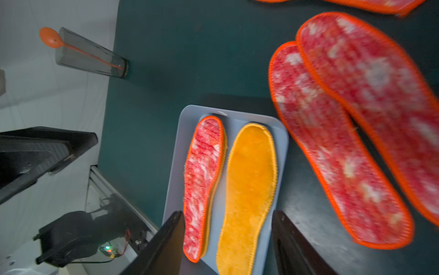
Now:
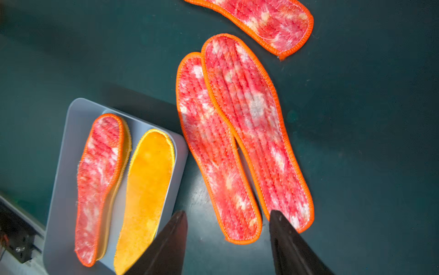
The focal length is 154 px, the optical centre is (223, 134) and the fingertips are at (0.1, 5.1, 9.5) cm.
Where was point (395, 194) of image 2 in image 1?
out of view
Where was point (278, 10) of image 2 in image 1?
out of view
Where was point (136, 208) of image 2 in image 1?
[237, 203]
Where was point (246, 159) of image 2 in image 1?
[372, 138]
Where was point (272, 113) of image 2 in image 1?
[404, 77]
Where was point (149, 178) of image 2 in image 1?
[249, 172]
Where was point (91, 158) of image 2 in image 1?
[195, 157]
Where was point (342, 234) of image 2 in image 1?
out of view
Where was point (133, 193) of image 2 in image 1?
[233, 187]
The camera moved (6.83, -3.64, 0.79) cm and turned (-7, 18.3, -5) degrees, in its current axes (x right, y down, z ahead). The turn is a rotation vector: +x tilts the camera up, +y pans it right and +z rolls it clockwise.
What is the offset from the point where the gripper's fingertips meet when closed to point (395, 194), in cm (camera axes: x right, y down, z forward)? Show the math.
Same point in image 1: out of view, so can't triangulate
Depth ≈ 16.0 cm
Right of the camera ≈ 17.8 cm
Down from the camera ≈ 5.9 cm
Offset = (right, down, depth) - fingertips = (17.8, 5.9, 16.0) - (0.1, 5.1, 9.5) = (17.7, 0.8, 6.5) cm
Would closing now pinch that exact spot? no
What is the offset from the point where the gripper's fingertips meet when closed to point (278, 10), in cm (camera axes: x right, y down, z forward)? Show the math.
Same point in image 1: out of view, so can't triangulate
Depth ≈ 18.2 cm
Right of the camera ≈ 6.4 cm
Down from the camera ≈ -13.6 cm
Offset = (right, down, depth) - fingertips = (6.4, -13.6, 18.2) - (0.1, 5.1, 9.5) = (6.3, -18.7, 8.7) cm
Would closing now pinch that exact spot? no
